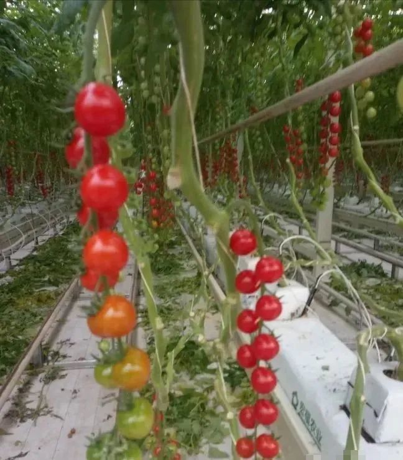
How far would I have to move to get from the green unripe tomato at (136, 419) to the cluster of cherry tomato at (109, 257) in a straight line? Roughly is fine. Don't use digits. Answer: One hundred twenty millimetres
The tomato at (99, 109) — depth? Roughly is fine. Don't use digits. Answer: Three hundred eighty-seven millimetres
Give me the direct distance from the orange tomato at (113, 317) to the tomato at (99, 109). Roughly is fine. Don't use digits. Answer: One hundred twenty-four millimetres
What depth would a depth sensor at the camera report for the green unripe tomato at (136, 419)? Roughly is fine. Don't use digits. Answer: Four hundred fifty-seven millimetres
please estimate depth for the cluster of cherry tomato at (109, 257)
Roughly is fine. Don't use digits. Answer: Four hundred six millimetres
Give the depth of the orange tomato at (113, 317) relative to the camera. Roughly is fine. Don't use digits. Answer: Four hundred twenty-two millimetres
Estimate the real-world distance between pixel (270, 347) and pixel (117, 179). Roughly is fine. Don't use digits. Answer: Two hundred seventy-two millimetres
